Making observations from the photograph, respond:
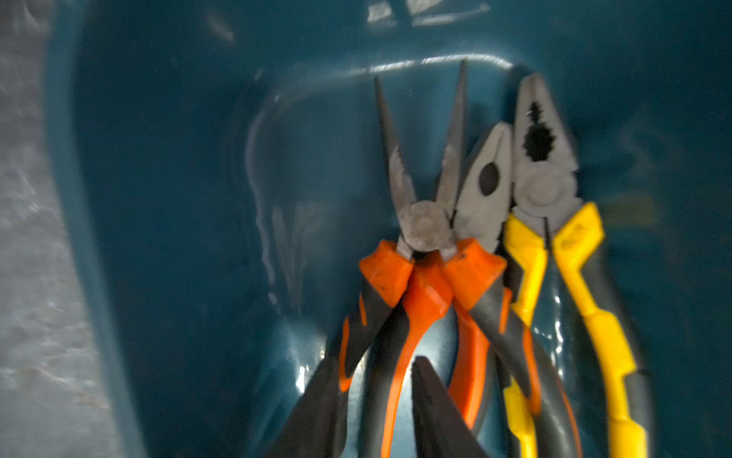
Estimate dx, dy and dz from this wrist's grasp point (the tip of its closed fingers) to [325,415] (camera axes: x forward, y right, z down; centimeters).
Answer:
(-2.0, -1.3, 0.2)

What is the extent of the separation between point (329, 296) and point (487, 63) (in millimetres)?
117

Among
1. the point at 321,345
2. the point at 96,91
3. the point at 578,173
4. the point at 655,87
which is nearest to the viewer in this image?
the point at 96,91

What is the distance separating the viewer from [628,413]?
3.15 inches

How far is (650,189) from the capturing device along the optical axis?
8.1 cm

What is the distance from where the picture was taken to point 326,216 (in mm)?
115

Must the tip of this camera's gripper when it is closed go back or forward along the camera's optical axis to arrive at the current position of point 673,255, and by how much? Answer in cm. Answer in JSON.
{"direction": "back", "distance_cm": 1.7}

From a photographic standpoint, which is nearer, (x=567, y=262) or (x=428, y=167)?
(x=567, y=262)

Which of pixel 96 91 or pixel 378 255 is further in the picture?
pixel 378 255

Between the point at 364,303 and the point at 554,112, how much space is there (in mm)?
99

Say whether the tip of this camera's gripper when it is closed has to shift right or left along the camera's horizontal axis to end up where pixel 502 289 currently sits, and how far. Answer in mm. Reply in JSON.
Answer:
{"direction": "right", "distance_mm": 43}

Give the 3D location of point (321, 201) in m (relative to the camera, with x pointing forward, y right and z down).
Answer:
(0.114, -0.021, -0.010)

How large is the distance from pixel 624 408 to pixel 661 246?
0.160 ft

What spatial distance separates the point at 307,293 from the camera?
0.12m

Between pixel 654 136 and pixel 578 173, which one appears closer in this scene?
pixel 654 136

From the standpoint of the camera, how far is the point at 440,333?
4.87 inches

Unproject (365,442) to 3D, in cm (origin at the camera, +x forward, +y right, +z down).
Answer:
(10.4, -0.1, 8.2)

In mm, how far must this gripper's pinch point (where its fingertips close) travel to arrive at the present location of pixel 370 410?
19

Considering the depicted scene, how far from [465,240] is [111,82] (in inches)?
4.03

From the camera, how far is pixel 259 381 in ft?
0.36

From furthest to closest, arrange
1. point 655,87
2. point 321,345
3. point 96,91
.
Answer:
point 321,345 → point 655,87 → point 96,91

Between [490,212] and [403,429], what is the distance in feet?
0.35

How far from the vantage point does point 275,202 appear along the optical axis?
0.372ft

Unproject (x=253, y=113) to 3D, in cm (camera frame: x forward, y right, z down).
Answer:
(10.5, -4.7, -4.3)

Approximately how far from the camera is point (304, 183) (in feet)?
0.37

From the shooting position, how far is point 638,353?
3.24 inches
